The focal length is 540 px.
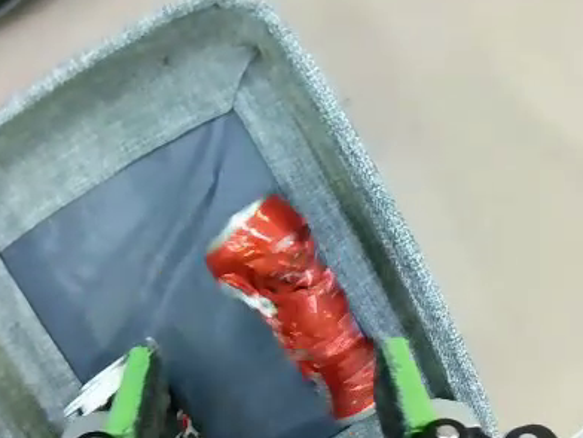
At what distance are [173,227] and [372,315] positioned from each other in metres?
0.125

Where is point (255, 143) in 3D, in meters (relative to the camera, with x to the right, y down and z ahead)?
(-0.020, -0.041, 0.294)

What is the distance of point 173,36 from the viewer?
238mm

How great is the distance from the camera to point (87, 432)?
0.099 metres

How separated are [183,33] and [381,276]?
0.168 meters

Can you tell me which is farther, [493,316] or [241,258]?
[493,316]

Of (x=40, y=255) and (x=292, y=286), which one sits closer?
(x=292, y=286)

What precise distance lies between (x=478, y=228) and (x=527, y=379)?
0.117 meters

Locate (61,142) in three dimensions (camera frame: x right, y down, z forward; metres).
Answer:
(-0.123, -0.042, 0.270)

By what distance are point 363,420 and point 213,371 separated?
0.097 metres

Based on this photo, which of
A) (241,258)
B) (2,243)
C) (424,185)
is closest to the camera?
(241,258)

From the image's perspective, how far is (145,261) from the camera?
292 millimetres

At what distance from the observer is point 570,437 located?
35.3 cm

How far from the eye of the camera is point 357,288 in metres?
0.306

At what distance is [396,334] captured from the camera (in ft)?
1.009

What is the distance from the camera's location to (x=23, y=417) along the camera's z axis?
0.250 meters

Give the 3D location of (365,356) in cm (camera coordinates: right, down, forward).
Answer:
(3.7, 6.8, 26.0)

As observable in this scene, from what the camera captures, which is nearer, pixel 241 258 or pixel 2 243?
pixel 241 258

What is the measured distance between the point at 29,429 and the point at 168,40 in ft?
0.704

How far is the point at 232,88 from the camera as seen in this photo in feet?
0.932

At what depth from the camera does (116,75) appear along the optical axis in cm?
25.4

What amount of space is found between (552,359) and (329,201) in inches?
8.02

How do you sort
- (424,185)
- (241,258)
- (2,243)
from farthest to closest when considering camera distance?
(424,185) → (2,243) → (241,258)
